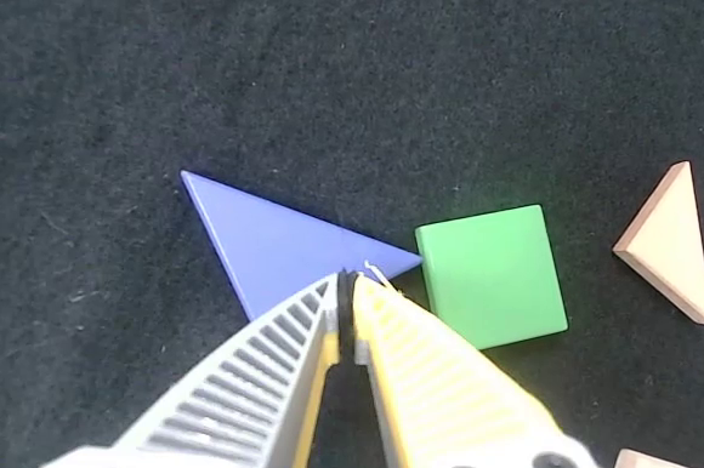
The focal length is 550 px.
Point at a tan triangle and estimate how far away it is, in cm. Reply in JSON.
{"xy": [670, 244], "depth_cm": 15.9}
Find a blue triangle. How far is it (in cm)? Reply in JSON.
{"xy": [273, 244], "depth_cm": 14.0}
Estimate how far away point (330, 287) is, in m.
0.125
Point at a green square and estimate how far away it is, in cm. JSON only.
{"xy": [492, 274], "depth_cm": 14.7}
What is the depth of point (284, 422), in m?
0.087
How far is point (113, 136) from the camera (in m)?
0.144
